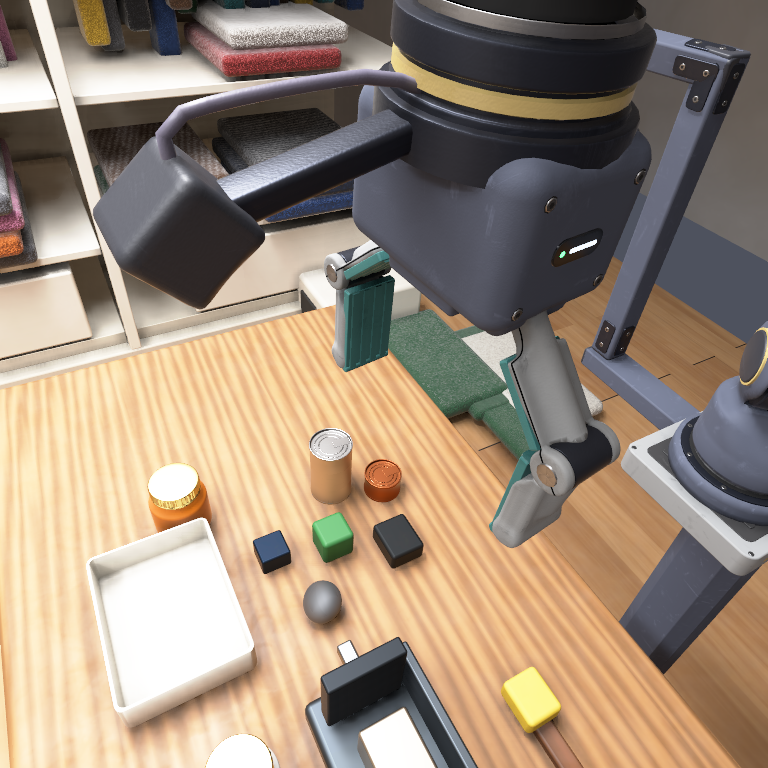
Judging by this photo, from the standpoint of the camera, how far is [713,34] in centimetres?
293.6

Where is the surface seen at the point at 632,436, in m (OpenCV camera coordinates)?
(0.850, 0.180, 2.034)

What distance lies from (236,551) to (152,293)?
66.68 inches

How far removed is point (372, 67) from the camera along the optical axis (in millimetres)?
1948

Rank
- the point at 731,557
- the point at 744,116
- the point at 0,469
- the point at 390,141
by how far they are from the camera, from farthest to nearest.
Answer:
the point at 744,116
the point at 0,469
the point at 731,557
the point at 390,141

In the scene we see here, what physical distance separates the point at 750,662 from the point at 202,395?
1462mm

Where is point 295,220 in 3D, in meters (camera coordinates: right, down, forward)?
(-0.325, -0.601, 2.184)

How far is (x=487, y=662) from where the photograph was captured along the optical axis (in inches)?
28.31

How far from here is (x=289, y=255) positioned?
219.9cm

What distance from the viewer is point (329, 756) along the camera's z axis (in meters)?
0.610

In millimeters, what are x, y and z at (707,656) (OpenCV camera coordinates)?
(804, 677, 1477)

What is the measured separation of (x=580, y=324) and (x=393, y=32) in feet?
8.244

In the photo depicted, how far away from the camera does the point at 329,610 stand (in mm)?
721

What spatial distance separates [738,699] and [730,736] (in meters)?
0.097

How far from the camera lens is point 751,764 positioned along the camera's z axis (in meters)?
1.303

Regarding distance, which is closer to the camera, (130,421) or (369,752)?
(369,752)

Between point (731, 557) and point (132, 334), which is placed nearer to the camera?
point (731, 557)

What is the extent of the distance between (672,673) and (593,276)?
1.598 m

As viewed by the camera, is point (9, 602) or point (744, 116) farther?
point (744, 116)

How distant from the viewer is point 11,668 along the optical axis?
683 millimetres

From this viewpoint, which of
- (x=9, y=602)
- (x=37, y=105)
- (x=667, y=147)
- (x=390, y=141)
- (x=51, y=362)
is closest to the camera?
(x=390, y=141)

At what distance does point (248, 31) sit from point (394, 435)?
1.373 m

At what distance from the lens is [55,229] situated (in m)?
1.921
